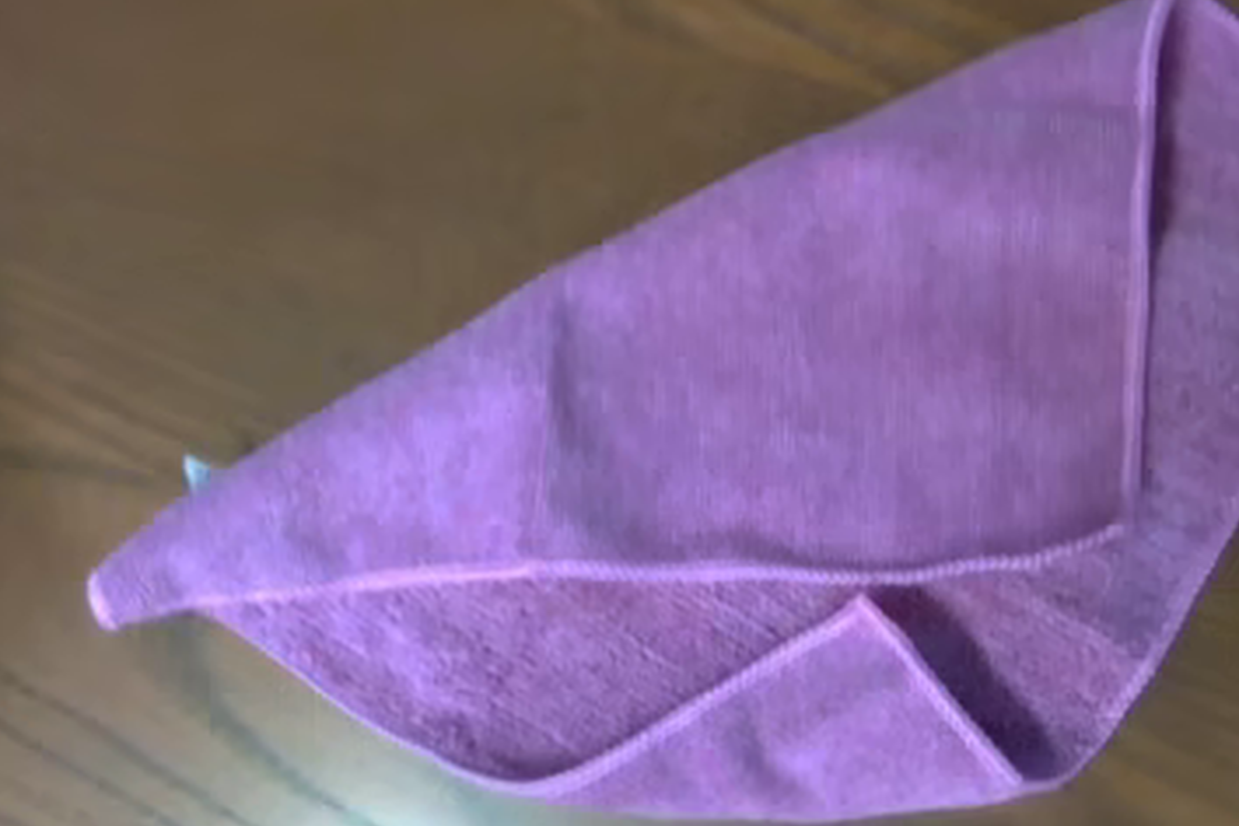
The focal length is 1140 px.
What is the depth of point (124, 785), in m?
0.332
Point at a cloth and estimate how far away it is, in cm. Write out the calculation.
Pixel: (743, 551)
Edges: (667, 212), (977, 804)
Apparent size = sqrt((977 - 667)^2 + (804 - 212)^2) = 668 px
Real size: about 18.4 cm
Depth = focal length * real size / apparent size = 1140 * 18.4 / 668 = 31.4 cm
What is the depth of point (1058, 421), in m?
0.312
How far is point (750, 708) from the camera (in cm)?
30.2
